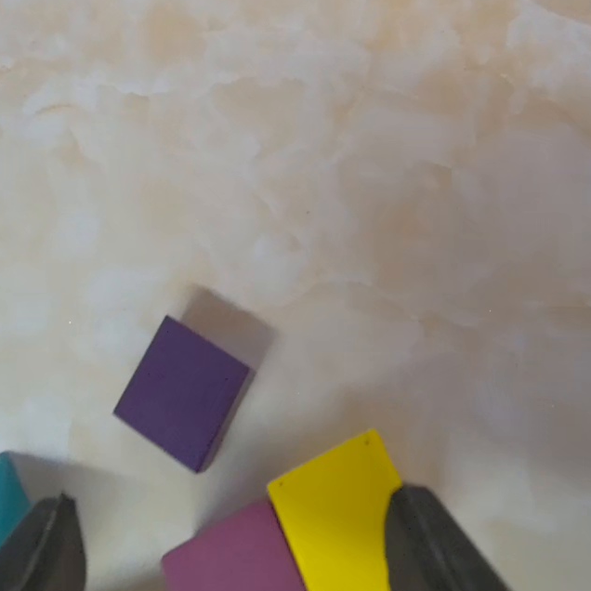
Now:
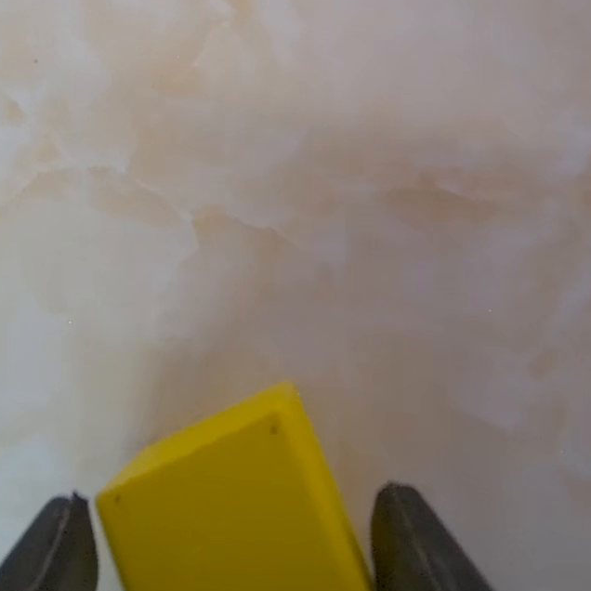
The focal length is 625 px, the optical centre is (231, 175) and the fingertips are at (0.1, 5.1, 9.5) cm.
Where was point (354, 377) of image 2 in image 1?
[538, 431]
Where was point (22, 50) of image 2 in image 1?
[299, 205]
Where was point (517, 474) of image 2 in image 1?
out of view
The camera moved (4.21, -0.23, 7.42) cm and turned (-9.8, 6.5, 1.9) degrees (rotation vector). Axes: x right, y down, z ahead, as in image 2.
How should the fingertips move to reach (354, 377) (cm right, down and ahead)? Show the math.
In image 1: (538, 431)
Lens distortion: small
Without the rotation = (538, 431) rotated by (9.8, -6.5, -1.9) degrees = (447, 297)
Parallax in x = 447 − 354 = 93 px
Pixels from centre = 447 − 231 = 216 px
Depth = (focal length × move right − pixels from centre × move ahead) / parallax = (625 × 4.21 − 216 × 7.42) / 93 = (2631.25 − 1602.72) / 93 = 1028.53 / 93 = 11.1 cm
Right of the camera ≈ 2.2 cm
Down from the camera ≈ 3.4 cm
From the fingertips = (right, down, depth) − fingertips = (2.2, 3.4, 11.1) − (0.1, 5.1, 9.5) = (2.1, -1.7, 1.6) cm
Would closing now pinch that exact spot? no
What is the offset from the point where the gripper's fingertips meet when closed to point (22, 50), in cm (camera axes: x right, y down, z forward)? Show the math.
In image 1: (299, 205)
Lens distortion: small
Without the rotation = (299, 205) rotated by (9.8, -6.5, -1.9) degrees = (227, 97)
Parallax in x = 227 − 22 = 205 px
Pixels from centre = 227 − 231 = -4 px
Depth = (focal length × move right − pixels from centre × move ahead) / parallax = (625 × 4.21 − (-4) × 7.42) / 205 = (2631.25 − (-29.68)) / 205 = 2660.93 / 205 = 13.0 cm
Right of the camera ≈ -4.3 cm
Down from the camera ≈ -2.4 cm
From the fingertips = (right, down, depth) − fingertips = (-4.3, -2.4, 13.0) − (0.1, 5.1, 9.5) = (-4.4, -7.5, 3.5) cm
Would closing now pinch that exact spot? no
